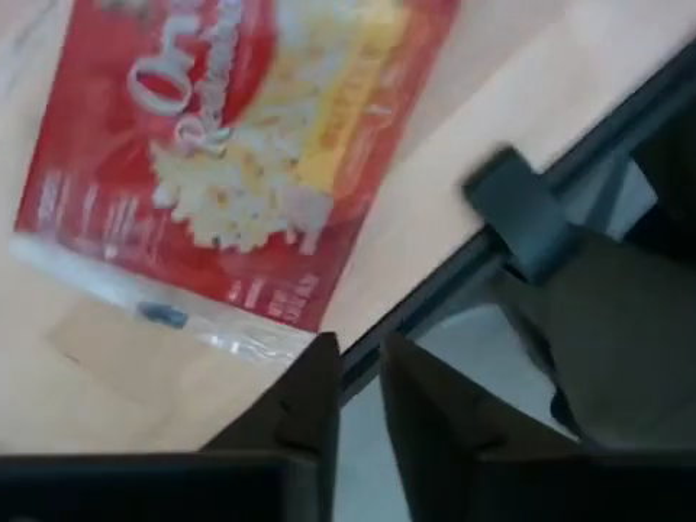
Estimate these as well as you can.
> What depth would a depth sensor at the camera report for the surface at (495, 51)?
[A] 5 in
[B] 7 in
B
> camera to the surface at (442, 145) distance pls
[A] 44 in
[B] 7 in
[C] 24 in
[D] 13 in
B
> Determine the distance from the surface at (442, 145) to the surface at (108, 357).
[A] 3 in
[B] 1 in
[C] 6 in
C
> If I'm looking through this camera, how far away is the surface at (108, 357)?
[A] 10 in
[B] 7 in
B
